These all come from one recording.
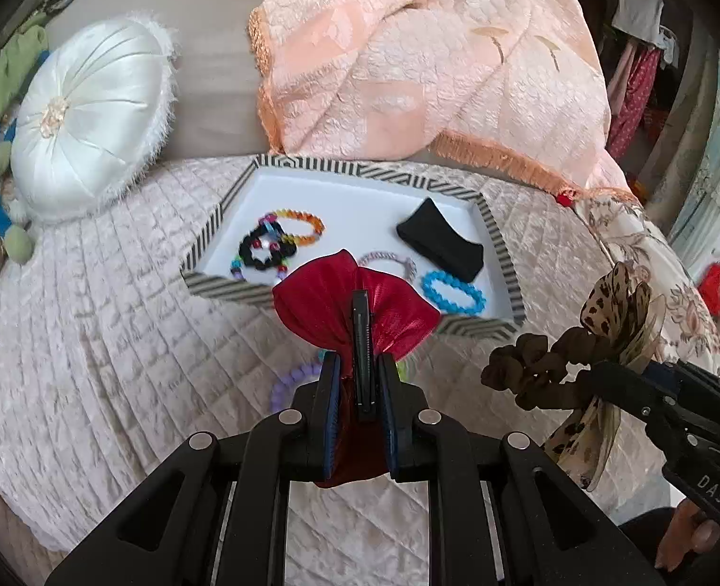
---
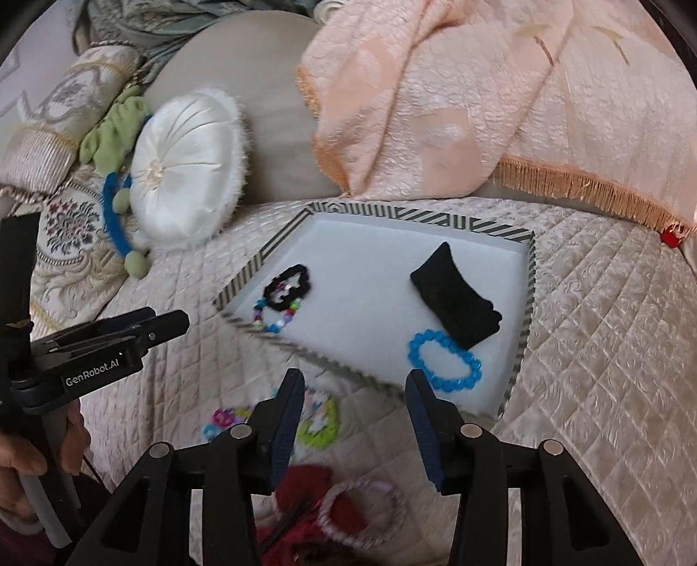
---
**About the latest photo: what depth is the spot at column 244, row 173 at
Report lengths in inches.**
19.5 inches or so.

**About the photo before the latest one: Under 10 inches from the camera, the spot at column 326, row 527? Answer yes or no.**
Yes

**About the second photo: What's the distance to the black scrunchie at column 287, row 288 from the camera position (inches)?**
Depth: 13.7 inches.

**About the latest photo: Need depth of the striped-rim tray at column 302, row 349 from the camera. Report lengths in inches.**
9.8 inches from the camera.

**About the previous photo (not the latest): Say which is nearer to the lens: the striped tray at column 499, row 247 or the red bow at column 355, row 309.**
The red bow is closest.

